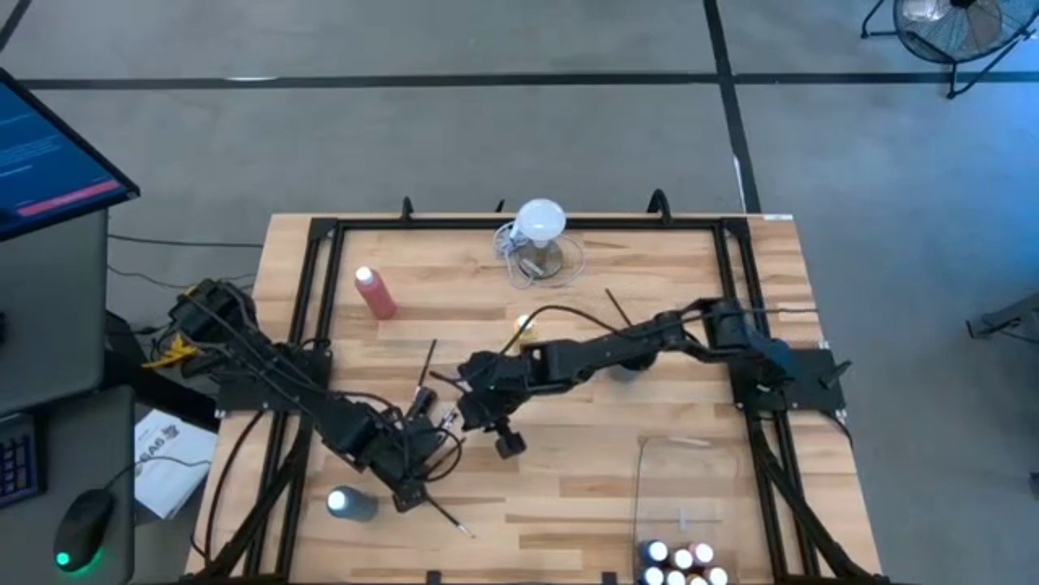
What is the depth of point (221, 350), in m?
0.65
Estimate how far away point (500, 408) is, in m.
0.85
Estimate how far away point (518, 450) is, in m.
0.86
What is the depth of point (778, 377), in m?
0.89
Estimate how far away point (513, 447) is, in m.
0.85
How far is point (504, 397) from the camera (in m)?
0.85
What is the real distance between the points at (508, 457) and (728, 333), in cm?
39.6
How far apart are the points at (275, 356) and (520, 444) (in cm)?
41.2
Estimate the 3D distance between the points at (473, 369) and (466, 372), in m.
0.10
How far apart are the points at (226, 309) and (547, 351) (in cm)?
45.1
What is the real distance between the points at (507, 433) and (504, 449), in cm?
2.8
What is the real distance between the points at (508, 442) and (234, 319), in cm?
45.2
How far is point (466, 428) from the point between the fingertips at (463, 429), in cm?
1.9
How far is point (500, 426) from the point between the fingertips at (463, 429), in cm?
9.4
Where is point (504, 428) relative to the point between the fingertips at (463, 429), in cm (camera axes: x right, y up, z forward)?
7.6, 2.0, -6.4
